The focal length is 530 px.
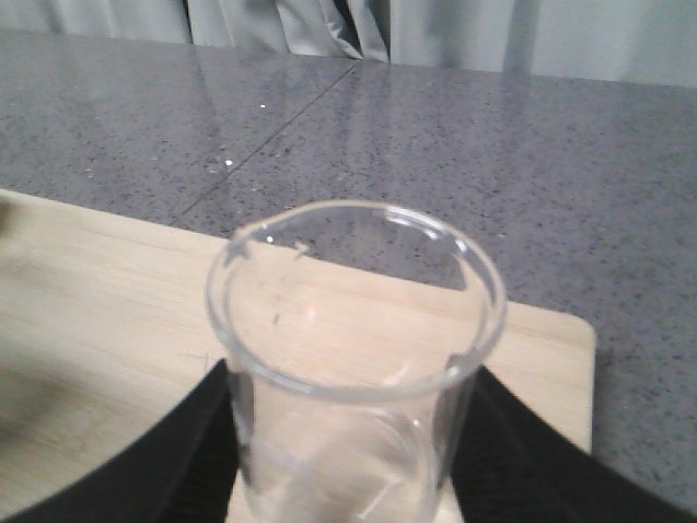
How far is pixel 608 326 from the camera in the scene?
22.4 cm

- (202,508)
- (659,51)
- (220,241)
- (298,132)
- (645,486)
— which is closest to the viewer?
(202,508)

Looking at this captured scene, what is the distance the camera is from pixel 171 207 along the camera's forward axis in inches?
12.37

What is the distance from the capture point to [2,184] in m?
0.343

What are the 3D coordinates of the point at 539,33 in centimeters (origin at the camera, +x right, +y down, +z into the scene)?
(17.1, -20.3, 47.5)

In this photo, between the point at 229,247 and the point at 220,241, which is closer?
the point at 229,247

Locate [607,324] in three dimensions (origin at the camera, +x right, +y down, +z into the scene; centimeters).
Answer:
(10.9, 2.6, 22.6)

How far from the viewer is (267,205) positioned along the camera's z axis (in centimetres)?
31.3

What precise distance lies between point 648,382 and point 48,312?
233 mm

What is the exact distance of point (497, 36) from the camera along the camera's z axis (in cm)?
48.3

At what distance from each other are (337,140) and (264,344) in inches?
11.82

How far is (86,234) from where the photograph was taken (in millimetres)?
262

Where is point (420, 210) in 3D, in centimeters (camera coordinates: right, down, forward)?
(4.1, -2.9, 30.3)

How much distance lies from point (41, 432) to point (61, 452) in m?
0.012

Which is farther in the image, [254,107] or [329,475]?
[254,107]

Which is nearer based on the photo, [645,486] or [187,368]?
[645,486]

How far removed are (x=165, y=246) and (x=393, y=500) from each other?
18.2 centimetres

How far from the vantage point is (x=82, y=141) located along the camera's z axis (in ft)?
1.283

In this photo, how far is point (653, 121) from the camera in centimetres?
38.5

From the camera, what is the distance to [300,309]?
108 millimetres

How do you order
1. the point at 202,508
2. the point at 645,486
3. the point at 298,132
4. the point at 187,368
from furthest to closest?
1. the point at 298,132
2. the point at 187,368
3. the point at 645,486
4. the point at 202,508

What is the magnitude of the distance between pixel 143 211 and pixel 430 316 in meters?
0.244

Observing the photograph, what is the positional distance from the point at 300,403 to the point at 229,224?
23.3 centimetres
